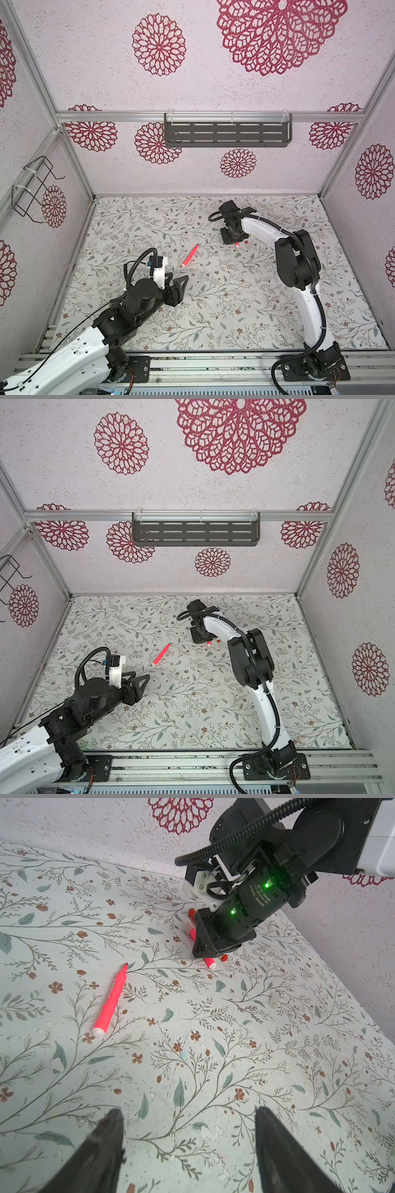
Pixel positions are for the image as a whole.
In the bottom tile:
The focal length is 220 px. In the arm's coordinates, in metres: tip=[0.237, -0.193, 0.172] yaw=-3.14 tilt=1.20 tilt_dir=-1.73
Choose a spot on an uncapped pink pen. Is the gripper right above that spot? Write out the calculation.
Uncapped pink pen: pixel (110, 1001)
Spot straight below the gripper: (119, 1162)
Error right in the image ~ -0.046 m
Error up in the image ~ 0.158 m
Image right, in the arm's axes = (cos(yaw), sin(yaw)) = (cos(-3.14), sin(-3.14)) = (-1.000, -0.002)
Image up, in the arm's axes = (-sin(yaw), cos(yaw)) = (0.002, -1.000)
Move = error right * image right + error up * image up = -0.046 * (-1.000, -0.002) + 0.158 * (0.002, -1.000) = (0.046, -0.158) m
Goal = tip + move = (0.237, -0.193) + (0.046, -0.158) = (0.283, -0.351) m
Distance to move = sqrt(0.046**2 + (-0.158)**2) = 0.165 m
Lined up (within 0.02 m)? 0.165 >= 0.02, so no
